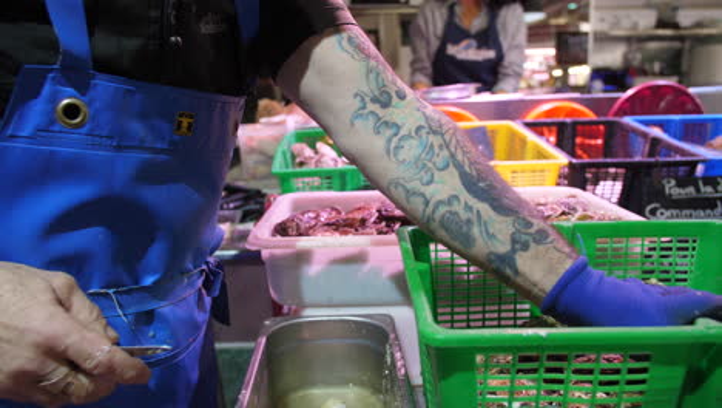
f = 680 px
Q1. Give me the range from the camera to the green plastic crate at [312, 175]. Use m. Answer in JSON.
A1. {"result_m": 1.393}

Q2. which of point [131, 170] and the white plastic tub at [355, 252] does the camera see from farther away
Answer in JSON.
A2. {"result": "white plastic tub at [355, 252]"}

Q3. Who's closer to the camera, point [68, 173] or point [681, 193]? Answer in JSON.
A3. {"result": "point [68, 173]"}

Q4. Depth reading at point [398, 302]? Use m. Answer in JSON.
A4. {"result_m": 1.089}

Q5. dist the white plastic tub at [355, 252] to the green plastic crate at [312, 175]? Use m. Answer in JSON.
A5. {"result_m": 0.379}

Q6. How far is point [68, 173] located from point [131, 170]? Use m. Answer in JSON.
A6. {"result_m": 0.070}

